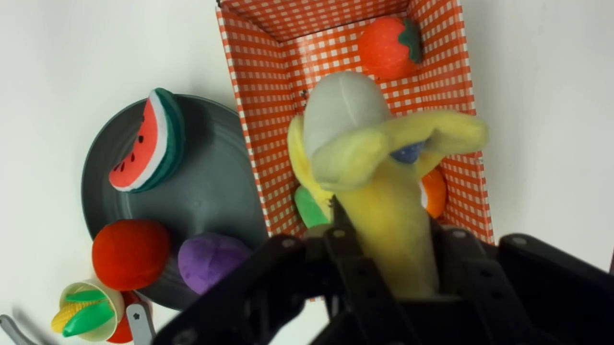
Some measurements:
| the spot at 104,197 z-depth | 43 centimetres |
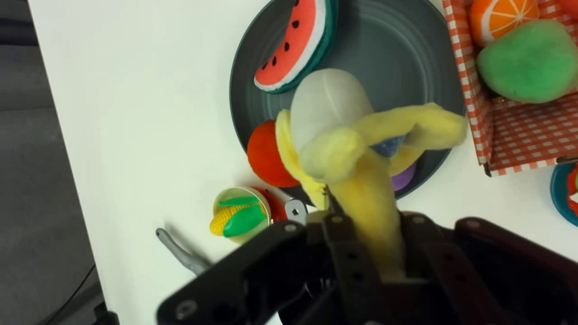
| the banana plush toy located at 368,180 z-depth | 14 centimetres |
